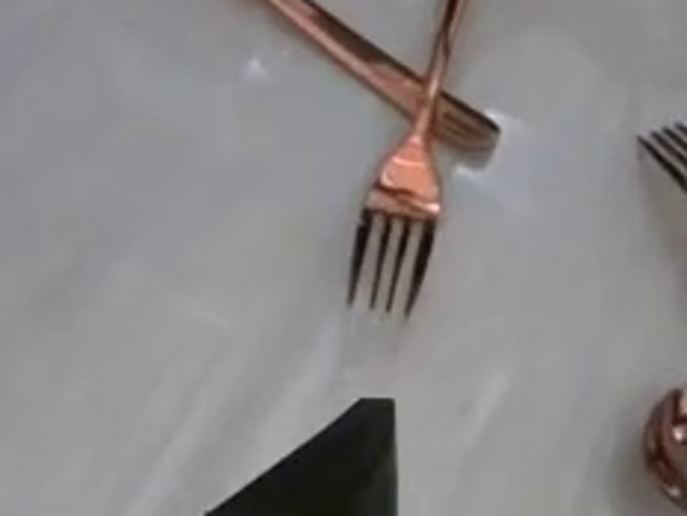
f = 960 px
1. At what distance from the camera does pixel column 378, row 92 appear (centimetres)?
Approx. 27.8 cm
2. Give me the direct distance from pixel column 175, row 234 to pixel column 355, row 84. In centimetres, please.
Approx. 6.8 cm
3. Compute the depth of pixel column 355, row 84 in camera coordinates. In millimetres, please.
Approx. 279 mm
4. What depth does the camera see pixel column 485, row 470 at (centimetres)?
Approx. 23.7 cm
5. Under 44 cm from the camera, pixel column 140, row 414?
Yes
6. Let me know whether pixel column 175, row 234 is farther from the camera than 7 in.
Yes
